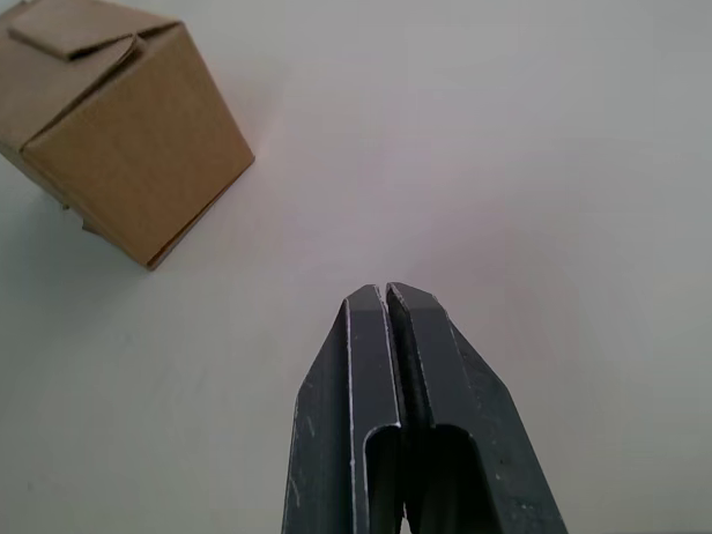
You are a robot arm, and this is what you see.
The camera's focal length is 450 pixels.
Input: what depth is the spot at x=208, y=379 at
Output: 16.1 centimetres
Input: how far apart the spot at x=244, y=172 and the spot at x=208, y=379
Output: 10.0 centimetres
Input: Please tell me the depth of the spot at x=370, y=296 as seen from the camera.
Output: 8.1 centimetres
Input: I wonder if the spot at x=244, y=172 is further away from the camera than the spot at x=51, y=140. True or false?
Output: true
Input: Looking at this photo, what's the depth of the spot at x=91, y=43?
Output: 15.4 centimetres
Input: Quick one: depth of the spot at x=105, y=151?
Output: 15.5 centimetres
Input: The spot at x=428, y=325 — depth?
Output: 7.3 centimetres
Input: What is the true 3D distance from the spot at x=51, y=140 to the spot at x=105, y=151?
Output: 1.8 centimetres
